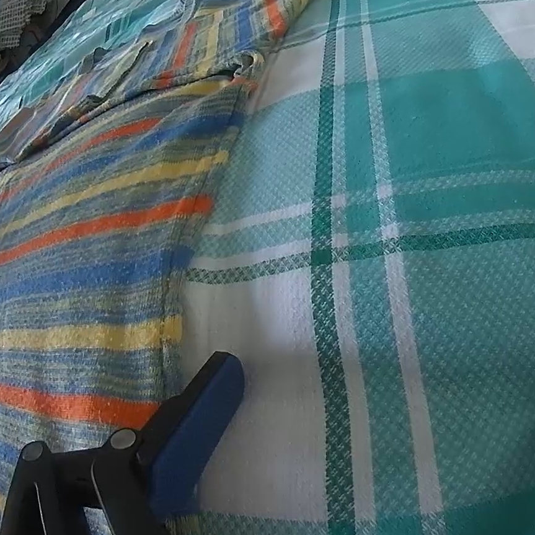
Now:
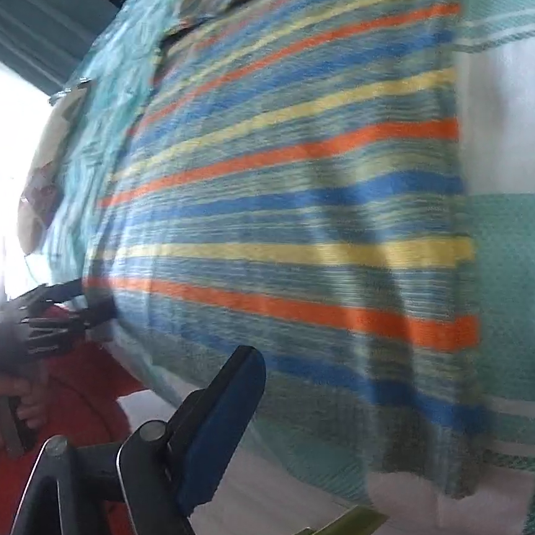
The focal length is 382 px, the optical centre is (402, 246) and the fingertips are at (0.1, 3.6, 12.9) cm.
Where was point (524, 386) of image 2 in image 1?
out of view
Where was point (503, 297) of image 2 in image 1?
out of view
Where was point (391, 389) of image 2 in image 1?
out of view
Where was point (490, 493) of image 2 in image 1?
out of view
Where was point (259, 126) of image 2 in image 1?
[5, 347]
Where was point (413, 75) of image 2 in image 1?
[135, 323]
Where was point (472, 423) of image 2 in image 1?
out of view
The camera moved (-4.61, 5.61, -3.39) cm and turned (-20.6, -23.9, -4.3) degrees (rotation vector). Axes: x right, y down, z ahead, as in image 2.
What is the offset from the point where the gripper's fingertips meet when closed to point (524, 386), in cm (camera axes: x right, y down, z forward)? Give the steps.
In image 1: out of view, so can't triangulate
Depth by eye ≈ 11.9 cm
Right of the camera ≈ 4.1 cm
Down from the camera ≈ 4.8 cm
From the fingertips = (right, down, depth) − fingertips = (4.1, 4.8, 11.9) − (0.1, 3.6, 12.9) = (4.0, 1.2, -1.0) cm
Between the fingers? maybe
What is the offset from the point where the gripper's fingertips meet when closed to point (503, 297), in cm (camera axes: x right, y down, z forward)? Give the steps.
In image 1: out of view, so can't triangulate
Depth by eye ≈ 13.0 cm
Right of the camera = (x − centre x) × depth ÷ focal length = (503 − 402) × 13.0 ÷ 382 = 3.4 cm
Down from the camera = (y − centre y) × depth ÷ focal length = (297 − 246) × 13.0 ÷ 382 = 1.7 cm
From the fingertips = (right, down, depth) − fingertips = (3.4, 1.7, 13.0) − (0.1, 3.6, 12.9) = (3.3, -1.9, 0.1) cm
Between the fingers? maybe
